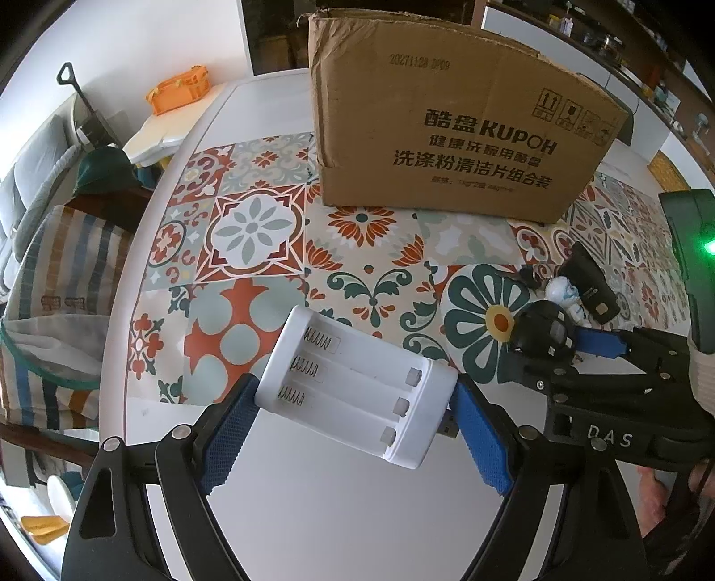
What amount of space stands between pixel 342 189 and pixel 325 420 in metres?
0.161

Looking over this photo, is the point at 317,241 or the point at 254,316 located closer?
the point at 254,316

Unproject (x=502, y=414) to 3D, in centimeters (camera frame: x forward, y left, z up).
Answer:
(8.2, -5.2, -3.9)

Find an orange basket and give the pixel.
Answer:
[179, 90]

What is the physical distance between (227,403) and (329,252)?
13.8 centimetres

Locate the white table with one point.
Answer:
(335,505)

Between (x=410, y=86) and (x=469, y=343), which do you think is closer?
(x=410, y=86)

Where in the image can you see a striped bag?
[58,313]

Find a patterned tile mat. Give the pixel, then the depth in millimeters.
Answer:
[250, 233], 209 millimeters

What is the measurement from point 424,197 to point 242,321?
0.165m

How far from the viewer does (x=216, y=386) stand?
15.8cm

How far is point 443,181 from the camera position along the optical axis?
7.21 inches

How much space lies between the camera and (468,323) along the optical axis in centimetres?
17.9

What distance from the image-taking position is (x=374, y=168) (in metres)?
0.175

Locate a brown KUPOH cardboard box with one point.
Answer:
[447, 125]

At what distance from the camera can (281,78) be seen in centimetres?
37.1

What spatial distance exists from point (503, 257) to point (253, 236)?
208mm

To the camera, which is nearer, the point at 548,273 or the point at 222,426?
the point at 222,426

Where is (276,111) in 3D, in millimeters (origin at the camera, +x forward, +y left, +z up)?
(303, 109, 268)

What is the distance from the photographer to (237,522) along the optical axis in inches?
4.77

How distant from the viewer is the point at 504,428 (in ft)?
0.241

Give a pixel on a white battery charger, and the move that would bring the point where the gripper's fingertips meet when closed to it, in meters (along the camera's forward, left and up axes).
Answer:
(358, 389), offset (-0.023, -0.002, 0.000)

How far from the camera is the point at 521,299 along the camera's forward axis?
0.188 meters
